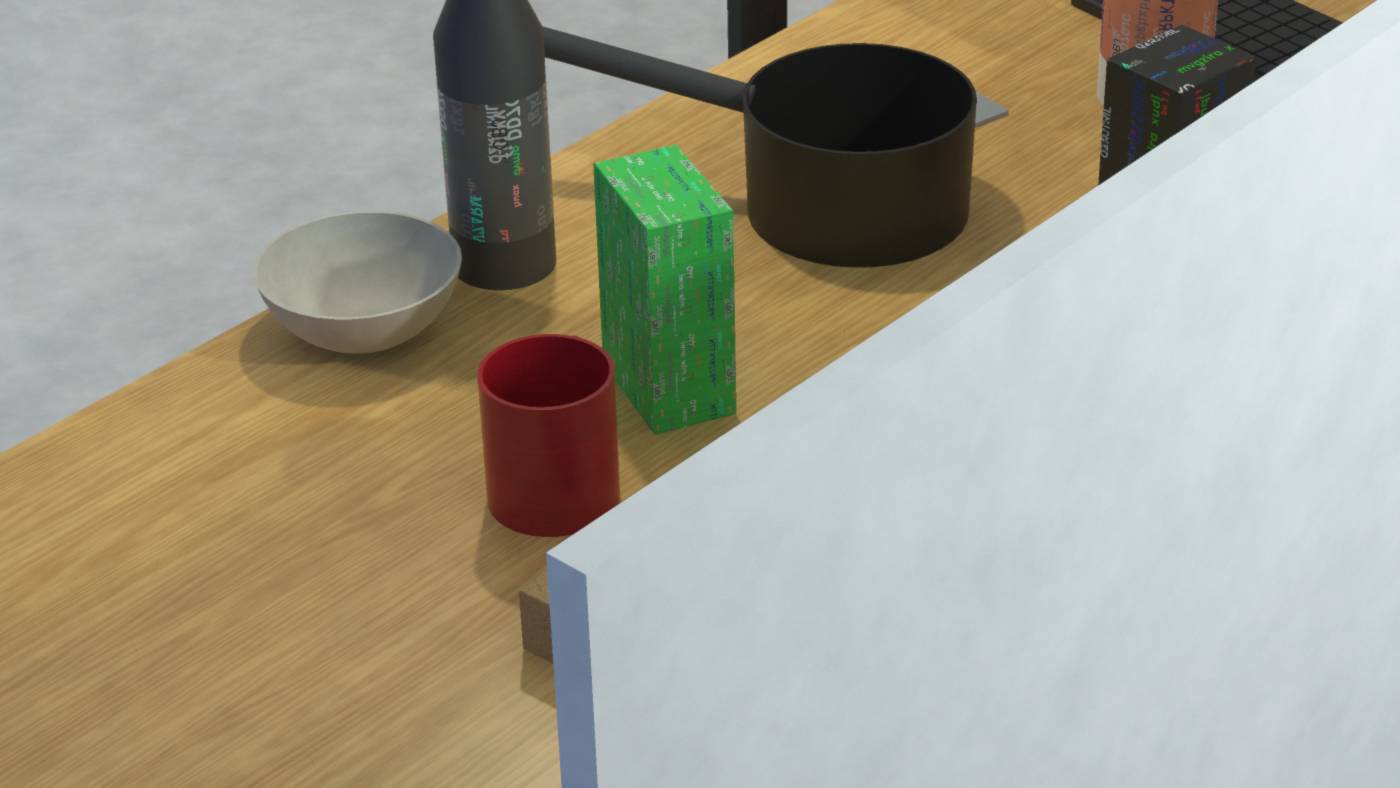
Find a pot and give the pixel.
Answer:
(836, 115)

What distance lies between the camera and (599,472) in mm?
1738

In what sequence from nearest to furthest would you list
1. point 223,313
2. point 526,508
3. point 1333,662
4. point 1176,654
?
point 1176,654, point 1333,662, point 526,508, point 223,313

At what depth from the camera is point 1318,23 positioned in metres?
2.273

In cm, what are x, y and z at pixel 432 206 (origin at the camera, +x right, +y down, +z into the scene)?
(-33.8, -23.7, 351.9)

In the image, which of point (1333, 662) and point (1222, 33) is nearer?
point (1333, 662)

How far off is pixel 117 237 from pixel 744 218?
159.8 cm

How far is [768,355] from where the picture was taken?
1915 mm

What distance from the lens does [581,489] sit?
1.734 metres

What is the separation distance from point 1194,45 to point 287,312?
0.636 metres

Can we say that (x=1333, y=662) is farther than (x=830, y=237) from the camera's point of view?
No

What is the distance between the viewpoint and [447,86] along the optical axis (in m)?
1.913

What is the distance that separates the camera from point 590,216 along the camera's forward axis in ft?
6.808

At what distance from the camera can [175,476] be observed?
5.942 feet

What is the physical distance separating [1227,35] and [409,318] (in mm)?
767

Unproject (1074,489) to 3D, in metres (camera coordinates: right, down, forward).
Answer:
(0.170, 0.043, 1.262)

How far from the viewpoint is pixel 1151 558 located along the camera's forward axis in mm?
1351

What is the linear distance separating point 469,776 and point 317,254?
538 millimetres

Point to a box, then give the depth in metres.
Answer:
(666,287), 1.778 metres
